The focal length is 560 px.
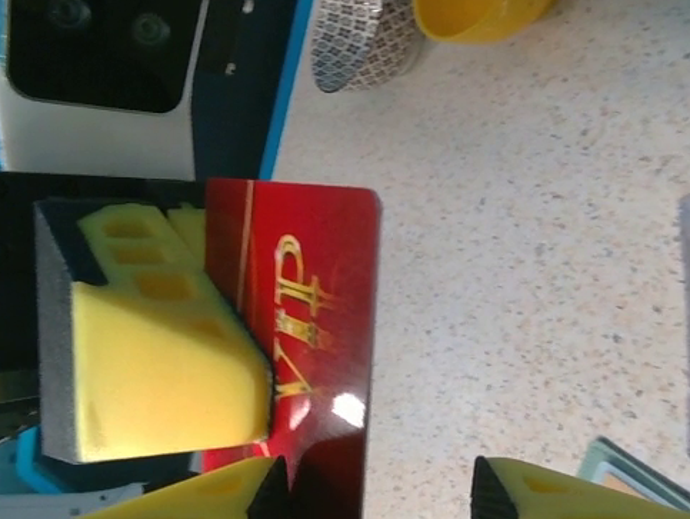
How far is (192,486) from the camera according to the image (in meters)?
0.079

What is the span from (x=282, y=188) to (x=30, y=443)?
0.819m

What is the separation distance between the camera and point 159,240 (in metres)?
0.121

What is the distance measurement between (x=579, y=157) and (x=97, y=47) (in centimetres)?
26.3

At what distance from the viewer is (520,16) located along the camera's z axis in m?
0.325

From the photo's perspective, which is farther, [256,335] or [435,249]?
[435,249]

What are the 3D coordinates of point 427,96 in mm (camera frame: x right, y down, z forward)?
(67, -131, 453)

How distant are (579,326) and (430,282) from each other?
13.6 cm

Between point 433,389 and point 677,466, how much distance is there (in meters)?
0.179

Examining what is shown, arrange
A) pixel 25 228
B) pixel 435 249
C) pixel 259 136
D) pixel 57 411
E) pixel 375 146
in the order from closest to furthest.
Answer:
pixel 57 411 < pixel 25 228 < pixel 435 249 < pixel 375 146 < pixel 259 136

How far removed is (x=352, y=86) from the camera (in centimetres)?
45.1

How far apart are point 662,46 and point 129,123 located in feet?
0.867

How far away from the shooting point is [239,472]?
8.3 centimetres

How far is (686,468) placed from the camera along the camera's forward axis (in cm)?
24.2

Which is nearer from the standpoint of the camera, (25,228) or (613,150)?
(25,228)

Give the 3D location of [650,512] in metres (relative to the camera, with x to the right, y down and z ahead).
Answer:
(0.038, 0.032, 0.067)

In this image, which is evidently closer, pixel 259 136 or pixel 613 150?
pixel 613 150

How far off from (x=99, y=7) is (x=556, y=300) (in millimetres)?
269

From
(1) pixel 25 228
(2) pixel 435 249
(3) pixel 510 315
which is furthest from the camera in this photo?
(2) pixel 435 249

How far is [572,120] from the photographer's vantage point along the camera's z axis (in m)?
0.323

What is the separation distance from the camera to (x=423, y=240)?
0.435 m

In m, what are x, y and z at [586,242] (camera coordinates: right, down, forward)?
(0.134, -0.009, 0.304)

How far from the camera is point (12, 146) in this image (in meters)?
0.140
